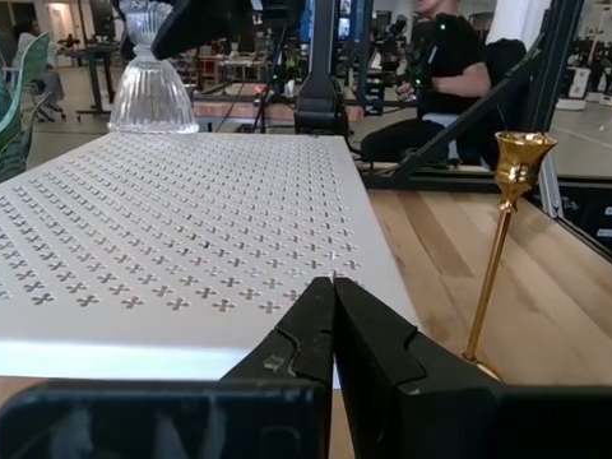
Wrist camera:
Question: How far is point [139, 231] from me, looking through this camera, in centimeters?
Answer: 19.9 centimeters.

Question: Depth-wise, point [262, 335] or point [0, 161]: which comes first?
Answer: Point [262, 335].

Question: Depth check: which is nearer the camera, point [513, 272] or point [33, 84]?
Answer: Point [33, 84].

